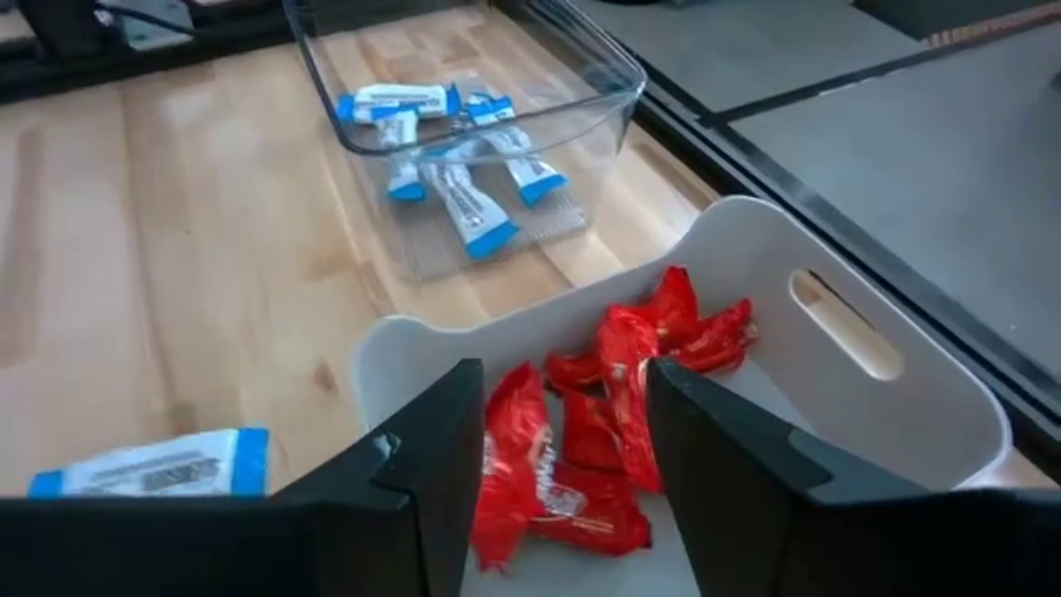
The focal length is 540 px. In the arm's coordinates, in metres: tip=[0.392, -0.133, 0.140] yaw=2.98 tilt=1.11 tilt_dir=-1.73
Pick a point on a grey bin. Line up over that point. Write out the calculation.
Grey bin: pixel (919, 420)
Where the gripper would land: (556, 582)
Offset right in the picture ≈ 0.135 m
Offset up in the picture ≈ 0.041 m
Picture right, in the arm's axes = (cos(yaw), sin(yaw)) = (cos(2.98), sin(2.98)) = (-0.987, 0.161)
Picture up, in the arm's axes = (-sin(yaw), cos(yaw)) = (-0.161, -0.987)
Move = offset right × picture right + offset up × picture up = 0.135 × (-0.987, 0.161) + 0.041 × (-0.161, -0.987) = (-0.140, -0.019) m
Goal = tip + move = (0.392, -0.133) + (-0.140, -0.019) = (0.252, -0.152) m
Distance to move = √((-0.140)² + (-0.019)²) = 0.141 m
Lined up before moving (within 0.02 m)? 0.141 ≥ 0.02, so no
